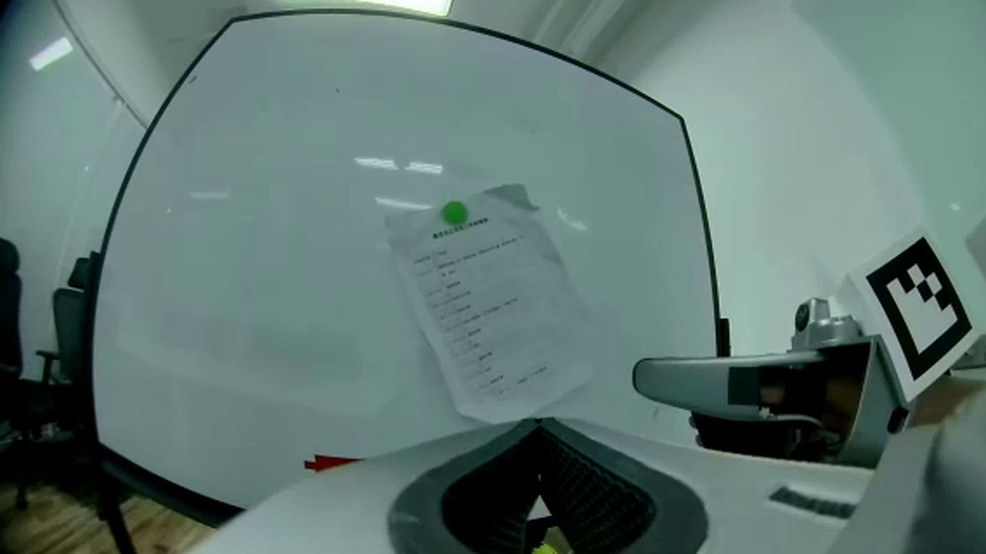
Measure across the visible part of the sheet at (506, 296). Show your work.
Real span ≈ 20.9 cm
Edges: (425, 332), (566, 271)
Span in the image = √((566 − 425)² + (332 − 271)²) = 154 px
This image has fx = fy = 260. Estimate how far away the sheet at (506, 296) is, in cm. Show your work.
Distance from the camera = focal length × real span ÷ span in the image = 260 × 20.9 ÷ 154 = 35.3 cm
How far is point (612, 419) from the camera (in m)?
0.367
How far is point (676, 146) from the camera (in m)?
0.560
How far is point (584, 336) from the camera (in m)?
0.373
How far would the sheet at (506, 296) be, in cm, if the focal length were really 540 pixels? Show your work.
Distance from the camera = focal length × real span ÷ span in the image = 540 × 20.9 ÷ 154 = 73.3 cm
